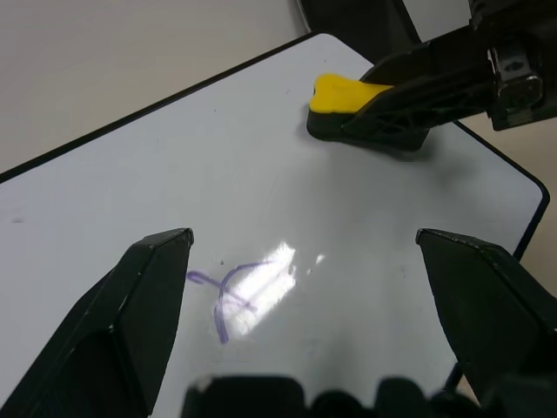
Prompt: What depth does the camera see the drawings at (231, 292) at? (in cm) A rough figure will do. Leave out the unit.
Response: 14

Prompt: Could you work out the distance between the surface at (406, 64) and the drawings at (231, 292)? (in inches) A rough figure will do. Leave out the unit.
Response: 6

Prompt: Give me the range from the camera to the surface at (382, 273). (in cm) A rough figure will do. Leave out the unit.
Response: 16

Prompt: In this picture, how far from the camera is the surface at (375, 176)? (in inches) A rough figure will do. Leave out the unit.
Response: 8

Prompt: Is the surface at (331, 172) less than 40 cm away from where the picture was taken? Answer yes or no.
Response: Yes

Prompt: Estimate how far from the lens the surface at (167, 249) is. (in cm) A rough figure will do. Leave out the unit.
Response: 8

